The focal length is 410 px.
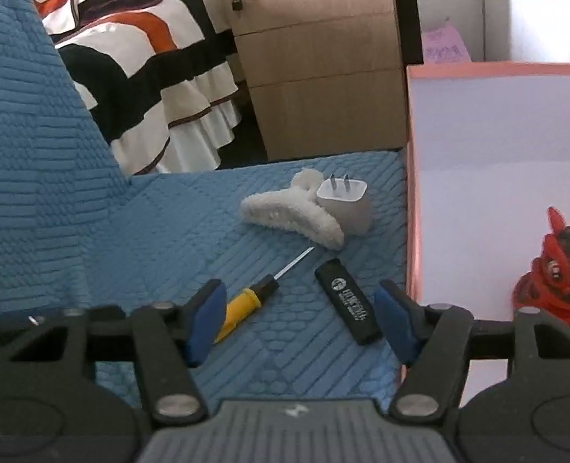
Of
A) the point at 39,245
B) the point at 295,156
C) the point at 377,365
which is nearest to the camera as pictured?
the point at 377,365

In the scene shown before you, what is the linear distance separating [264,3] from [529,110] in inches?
27.32

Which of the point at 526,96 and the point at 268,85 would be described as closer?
the point at 526,96

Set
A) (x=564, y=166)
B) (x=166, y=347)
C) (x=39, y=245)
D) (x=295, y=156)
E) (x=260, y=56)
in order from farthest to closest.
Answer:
(x=295, y=156) → (x=260, y=56) → (x=39, y=245) → (x=564, y=166) → (x=166, y=347)

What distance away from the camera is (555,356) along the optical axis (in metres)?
0.072

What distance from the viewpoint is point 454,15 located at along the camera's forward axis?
115.2cm

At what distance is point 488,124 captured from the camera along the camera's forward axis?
36.2cm

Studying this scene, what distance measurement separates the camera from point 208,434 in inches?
2.07

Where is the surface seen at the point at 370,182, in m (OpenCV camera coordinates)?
(0.089, -0.051, 0.417)

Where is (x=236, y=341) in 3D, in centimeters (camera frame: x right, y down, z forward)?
(-4.2, 9.7, 34.7)

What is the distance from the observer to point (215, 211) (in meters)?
0.472

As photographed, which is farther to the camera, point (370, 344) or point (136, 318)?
point (370, 344)

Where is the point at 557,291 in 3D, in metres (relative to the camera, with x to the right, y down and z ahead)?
(0.167, 0.041, 0.210)

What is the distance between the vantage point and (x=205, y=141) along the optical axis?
0.876 m

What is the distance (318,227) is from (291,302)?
7.1 centimetres

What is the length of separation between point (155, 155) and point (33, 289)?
33.5cm

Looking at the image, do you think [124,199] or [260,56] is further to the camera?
[260,56]

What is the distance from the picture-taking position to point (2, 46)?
348mm

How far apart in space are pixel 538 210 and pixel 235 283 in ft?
1.015

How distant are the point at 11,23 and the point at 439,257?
20.63 inches

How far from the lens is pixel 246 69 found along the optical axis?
3.144 ft

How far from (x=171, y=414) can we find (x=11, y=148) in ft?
1.578

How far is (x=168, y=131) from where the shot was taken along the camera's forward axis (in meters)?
0.752
